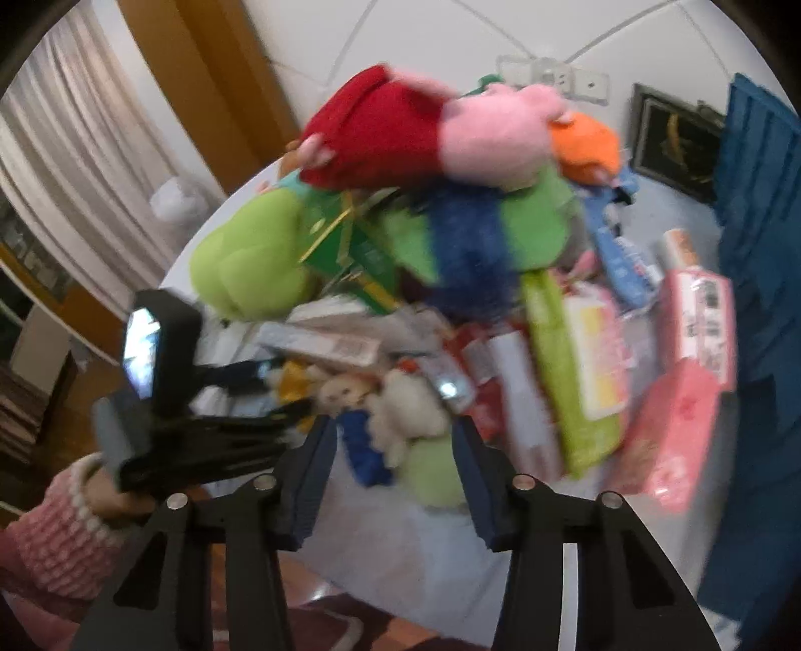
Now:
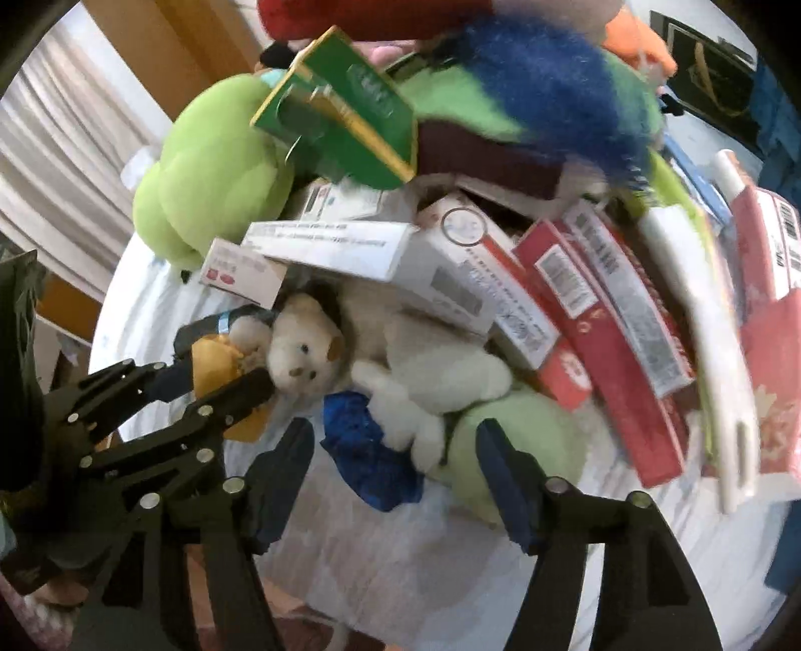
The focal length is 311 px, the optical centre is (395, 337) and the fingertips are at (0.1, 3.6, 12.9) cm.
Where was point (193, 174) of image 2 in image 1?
[250, 270]
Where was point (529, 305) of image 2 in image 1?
[458, 375]
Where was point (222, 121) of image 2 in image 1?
[271, 234]
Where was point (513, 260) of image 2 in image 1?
[452, 345]
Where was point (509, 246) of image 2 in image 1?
[451, 335]
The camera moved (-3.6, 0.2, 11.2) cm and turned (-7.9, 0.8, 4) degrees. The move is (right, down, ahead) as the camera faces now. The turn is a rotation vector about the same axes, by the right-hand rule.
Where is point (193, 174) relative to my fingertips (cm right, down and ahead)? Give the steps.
In image 1: (250, 270)
Lens distortion: too large to triangulate
Depth ≈ 14.6 cm
Right of the camera ≈ -12.9 cm
Down from the camera ≈ -10.4 cm
Offset = (right, down, depth) - fingertips = (-12.9, -10.4, 14.6) - (0.1, 3.6, 12.9) = (-13.0, -14.0, 1.7) cm
Between the fingers? no
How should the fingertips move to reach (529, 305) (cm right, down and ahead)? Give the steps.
In image 1: (458, 375)
Lens distortion: too large to triangulate
Depth ≈ 15.1 cm
Right of the camera ≈ 7.0 cm
Down from the camera ≈ -1.7 cm
Offset = (right, down, depth) - fingertips = (7.0, -1.7, 15.1) - (0.1, 3.6, 12.9) = (6.9, -5.3, 2.2) cm
Between the fingers? no
